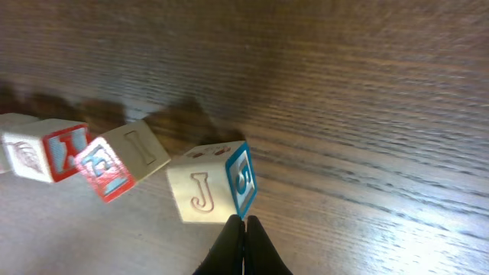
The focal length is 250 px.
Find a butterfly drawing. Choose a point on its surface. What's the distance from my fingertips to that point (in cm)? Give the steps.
Where the fingertips would meet: pixel (241, 227), depth ~ 9.5 cm
Butterfly drawing: pixel (26, 155), depth ~ 14.2 cm
Forward = object depth - fingertip depth = 14.2 - 9.5 = 4.7 cm
Right of the fingertips ~ -12.5 cm
Down from the fingertips ~ -2.4 cm
Straight-line distance = sqrt(forward**2 + right**2 + down**2) = sqrt(4.7**2 + (-12.5)**2 + (-2.4)**2) = 13.6 cm
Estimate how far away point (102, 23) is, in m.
0.13
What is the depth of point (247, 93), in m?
0.12
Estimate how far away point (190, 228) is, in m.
0.16
